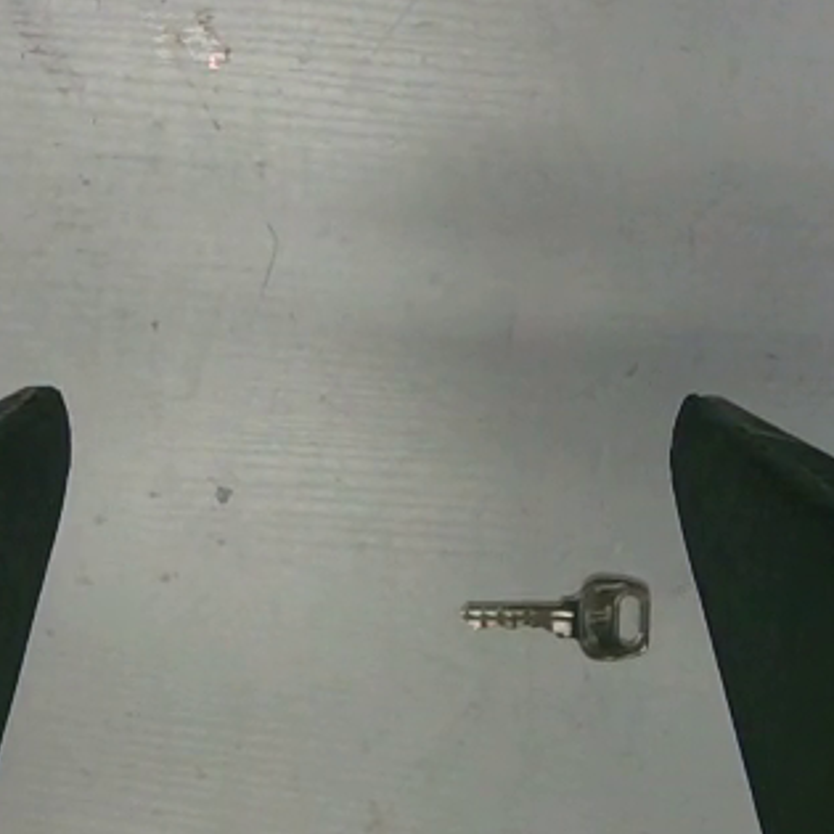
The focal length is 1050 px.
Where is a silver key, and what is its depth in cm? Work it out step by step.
Location: (602, 618)
Edge pixels: (464, 618), (647, 618)
Apparent size = 647 - 464 = 183 px
Actual size: about 5.2 cm
Distance = focal length * actual size / apparent size = 1050 * 5.2 / 183 = 29.8 cm
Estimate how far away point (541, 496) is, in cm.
29.2
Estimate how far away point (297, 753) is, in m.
0.307
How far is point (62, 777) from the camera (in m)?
0.313
